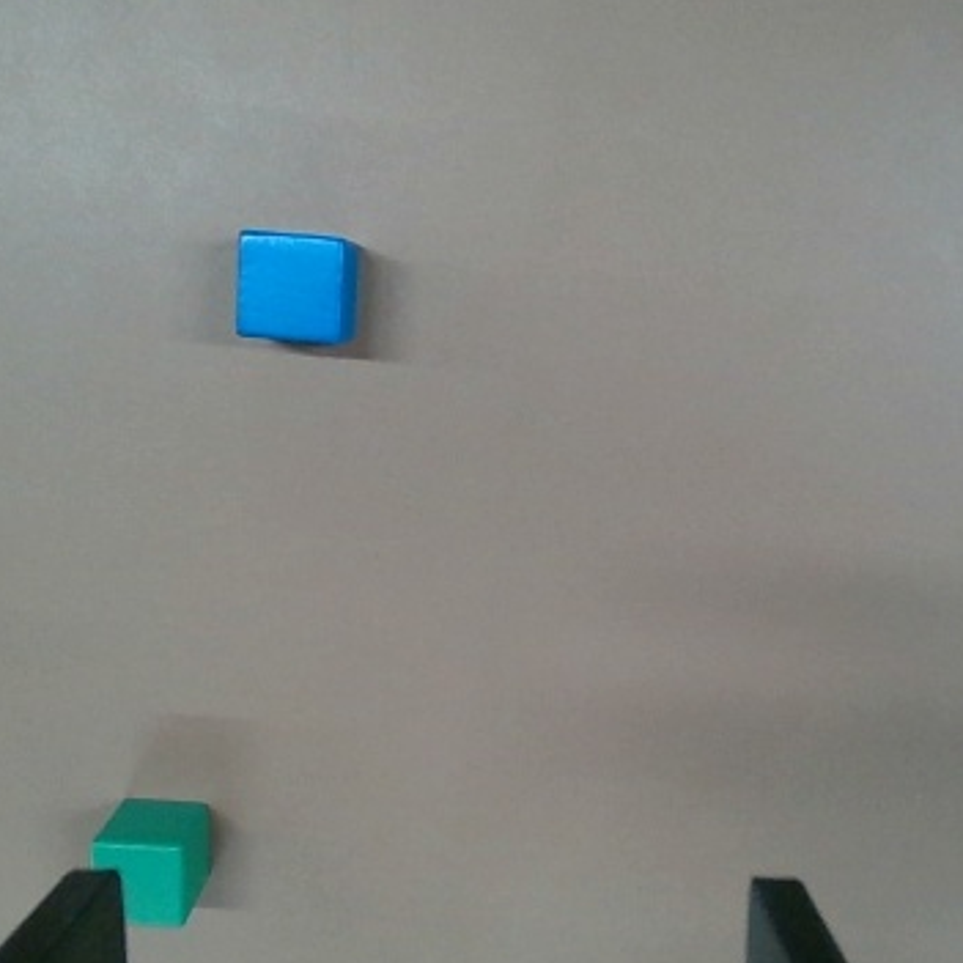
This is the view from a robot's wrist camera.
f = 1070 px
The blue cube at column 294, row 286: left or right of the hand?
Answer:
Left.
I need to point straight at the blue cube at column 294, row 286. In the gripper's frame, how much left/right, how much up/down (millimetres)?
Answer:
90 mm to the left, 128 mm up.
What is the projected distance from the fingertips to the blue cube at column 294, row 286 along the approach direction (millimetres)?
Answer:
About 354 mm.
